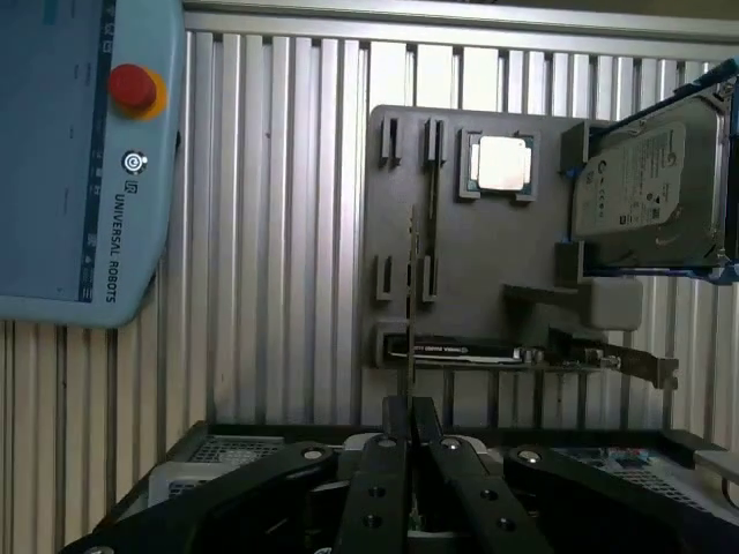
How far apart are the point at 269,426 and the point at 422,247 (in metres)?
0.19

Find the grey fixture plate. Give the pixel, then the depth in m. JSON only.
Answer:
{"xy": [485, 271], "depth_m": 0.378}

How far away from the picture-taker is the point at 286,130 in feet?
1.24

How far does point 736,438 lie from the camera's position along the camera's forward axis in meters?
0.41

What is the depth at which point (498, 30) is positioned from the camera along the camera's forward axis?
1.272 feet

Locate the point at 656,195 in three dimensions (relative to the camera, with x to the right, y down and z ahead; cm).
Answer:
(17.9, -5.4, 28.0)

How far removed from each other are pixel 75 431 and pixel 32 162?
21.1 centimetres

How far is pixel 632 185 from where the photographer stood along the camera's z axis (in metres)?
0.30

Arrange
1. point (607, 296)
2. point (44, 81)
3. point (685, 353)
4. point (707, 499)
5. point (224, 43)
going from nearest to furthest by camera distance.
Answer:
point (607, 296)
point (707, 499)
point (44, 81)
point (224, 43)
point (685, 353)

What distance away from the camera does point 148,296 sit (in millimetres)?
369

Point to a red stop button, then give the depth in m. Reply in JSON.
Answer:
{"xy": [133, 87], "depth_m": 0.308}

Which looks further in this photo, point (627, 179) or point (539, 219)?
point (539, 219)

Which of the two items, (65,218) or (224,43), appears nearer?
(65,218)

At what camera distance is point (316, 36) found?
0.38 meters

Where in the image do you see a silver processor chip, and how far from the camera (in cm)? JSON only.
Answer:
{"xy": [504, 161], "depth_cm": 36.4}

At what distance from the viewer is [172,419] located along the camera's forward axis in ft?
1.21

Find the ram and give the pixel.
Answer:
[413, 289]

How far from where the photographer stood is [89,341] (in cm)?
36.6

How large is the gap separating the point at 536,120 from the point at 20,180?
402 millimetres

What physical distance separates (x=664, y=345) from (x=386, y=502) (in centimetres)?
41.2

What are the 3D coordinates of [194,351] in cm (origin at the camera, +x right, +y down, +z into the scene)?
(-14.3, 5.7, 37.2)
